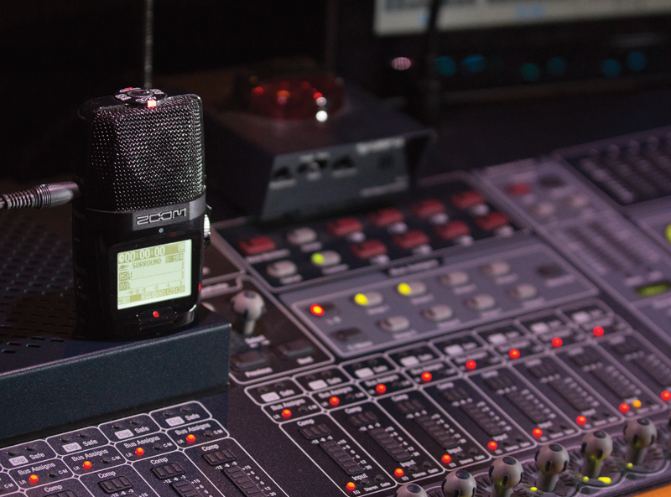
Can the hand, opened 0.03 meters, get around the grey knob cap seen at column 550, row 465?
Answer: yes
